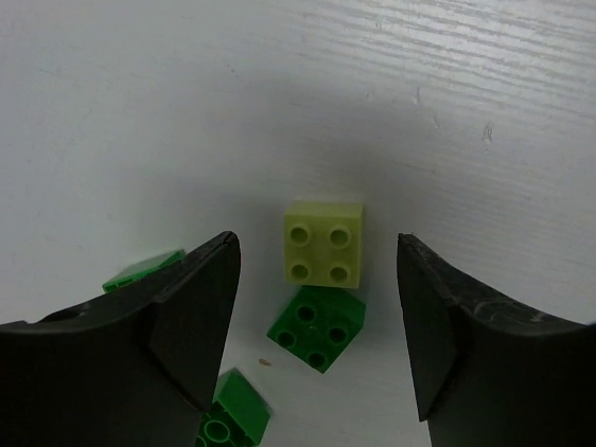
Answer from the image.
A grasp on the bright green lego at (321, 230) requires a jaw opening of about 3.1 cm.
